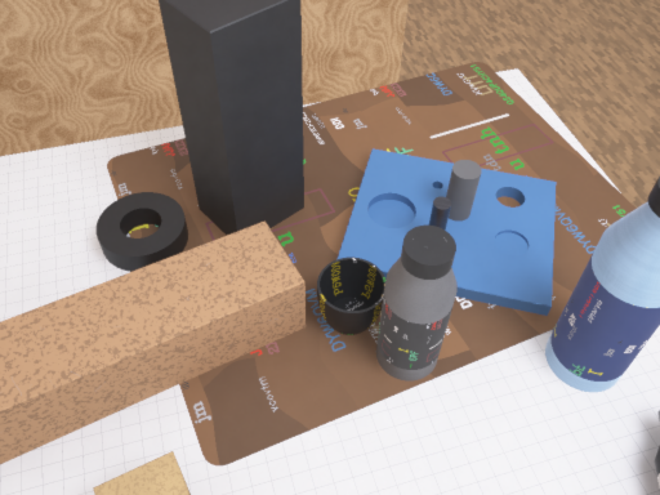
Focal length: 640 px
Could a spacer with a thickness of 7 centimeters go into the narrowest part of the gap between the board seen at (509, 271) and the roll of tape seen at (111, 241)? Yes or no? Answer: Yes.
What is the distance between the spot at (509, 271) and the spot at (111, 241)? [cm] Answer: Around 30 centimeters.
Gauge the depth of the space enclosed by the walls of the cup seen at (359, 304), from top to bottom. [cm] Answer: Around 4 centimeters.
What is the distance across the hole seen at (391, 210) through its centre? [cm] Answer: Around 4 centimeters.
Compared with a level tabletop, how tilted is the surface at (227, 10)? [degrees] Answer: Around 0°.
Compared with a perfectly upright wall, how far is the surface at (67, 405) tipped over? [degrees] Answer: Around 0°.
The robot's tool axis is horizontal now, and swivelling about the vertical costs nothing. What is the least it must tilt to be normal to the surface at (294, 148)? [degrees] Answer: Around 0°.
